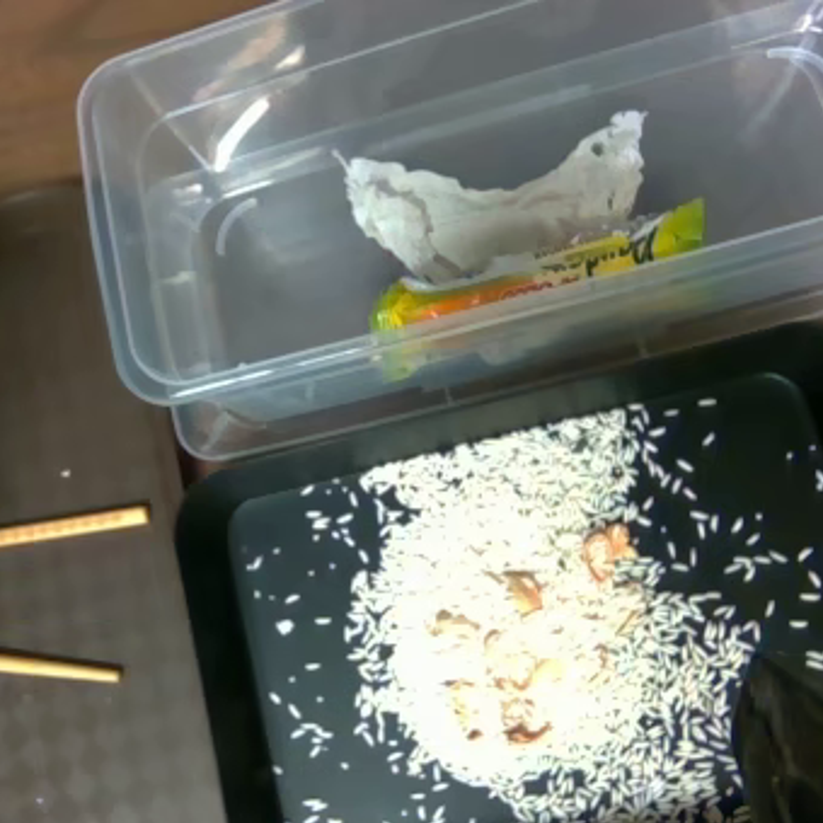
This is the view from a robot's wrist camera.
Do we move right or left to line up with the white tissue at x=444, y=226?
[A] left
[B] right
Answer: B
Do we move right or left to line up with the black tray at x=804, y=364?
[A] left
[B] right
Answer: B
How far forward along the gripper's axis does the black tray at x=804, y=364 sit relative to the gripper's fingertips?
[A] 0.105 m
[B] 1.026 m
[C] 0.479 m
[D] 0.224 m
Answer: D
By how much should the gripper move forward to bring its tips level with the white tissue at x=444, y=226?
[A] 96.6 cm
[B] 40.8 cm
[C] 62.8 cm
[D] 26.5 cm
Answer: D
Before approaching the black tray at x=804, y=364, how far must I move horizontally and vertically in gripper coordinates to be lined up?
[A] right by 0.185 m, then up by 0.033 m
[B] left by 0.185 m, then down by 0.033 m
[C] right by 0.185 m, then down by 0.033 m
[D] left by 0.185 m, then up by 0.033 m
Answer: C
